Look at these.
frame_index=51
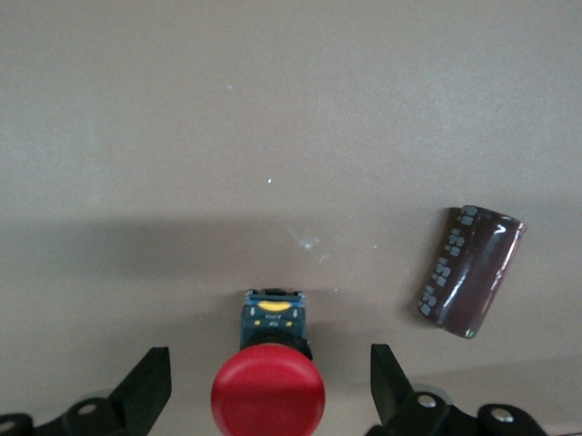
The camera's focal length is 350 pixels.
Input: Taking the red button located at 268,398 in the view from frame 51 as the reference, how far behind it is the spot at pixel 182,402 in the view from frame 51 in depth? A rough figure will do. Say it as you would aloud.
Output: Eight centimetres.
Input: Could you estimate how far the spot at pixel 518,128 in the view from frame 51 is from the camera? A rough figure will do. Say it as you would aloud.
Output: Eighteen centimetres.
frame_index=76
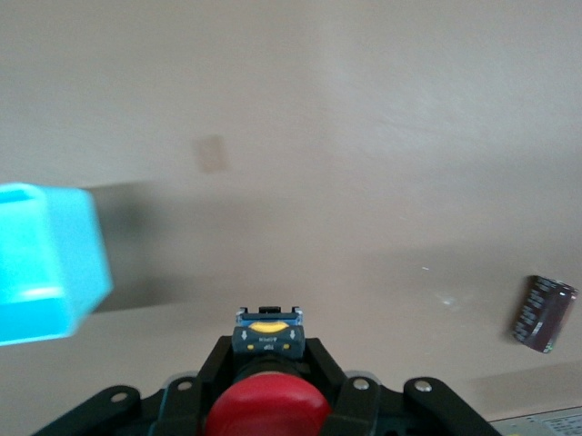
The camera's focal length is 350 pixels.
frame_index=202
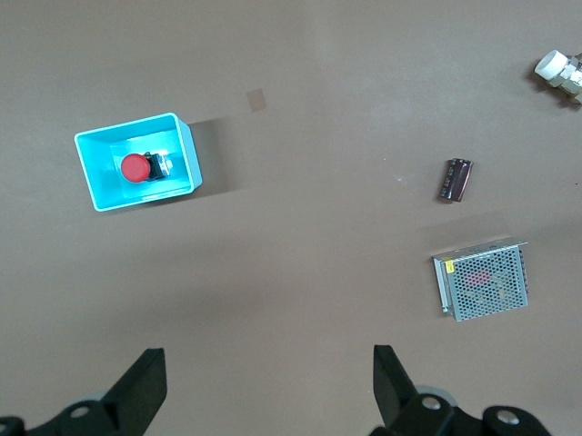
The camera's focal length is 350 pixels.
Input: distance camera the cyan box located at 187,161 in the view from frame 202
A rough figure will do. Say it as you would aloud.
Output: Forty-eight centimetres.
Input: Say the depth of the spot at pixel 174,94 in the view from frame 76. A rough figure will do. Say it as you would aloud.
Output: Twenty-eight centimetres.
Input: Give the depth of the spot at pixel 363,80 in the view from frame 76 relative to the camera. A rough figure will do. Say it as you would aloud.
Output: Twenty-eight centimetres.
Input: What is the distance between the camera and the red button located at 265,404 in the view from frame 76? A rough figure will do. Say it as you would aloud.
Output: Ten centimetres.
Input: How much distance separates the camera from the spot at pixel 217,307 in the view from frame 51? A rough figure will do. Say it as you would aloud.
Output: Nineteen centimetres.
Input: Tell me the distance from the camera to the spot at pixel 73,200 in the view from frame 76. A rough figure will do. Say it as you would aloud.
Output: Twenty-seven centimetres.
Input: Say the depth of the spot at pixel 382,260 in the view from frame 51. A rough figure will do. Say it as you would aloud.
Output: Nineteen centimetres.
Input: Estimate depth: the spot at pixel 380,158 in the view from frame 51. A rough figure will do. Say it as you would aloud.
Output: Eighteen centimetres.
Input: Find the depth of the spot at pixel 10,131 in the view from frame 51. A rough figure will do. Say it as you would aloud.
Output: Seventeen centimetres.
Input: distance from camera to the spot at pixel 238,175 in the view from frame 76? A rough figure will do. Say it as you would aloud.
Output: Thirty centimetres.
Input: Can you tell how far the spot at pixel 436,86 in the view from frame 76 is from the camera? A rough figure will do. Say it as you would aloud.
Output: Twenty-nine centimetres.
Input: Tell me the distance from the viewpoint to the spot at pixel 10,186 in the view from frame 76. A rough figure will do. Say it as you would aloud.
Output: Twenty-two centimetres.
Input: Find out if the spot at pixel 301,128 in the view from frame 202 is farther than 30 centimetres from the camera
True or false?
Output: True.
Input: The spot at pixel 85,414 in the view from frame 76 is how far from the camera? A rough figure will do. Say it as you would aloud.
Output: Ten centimetres.
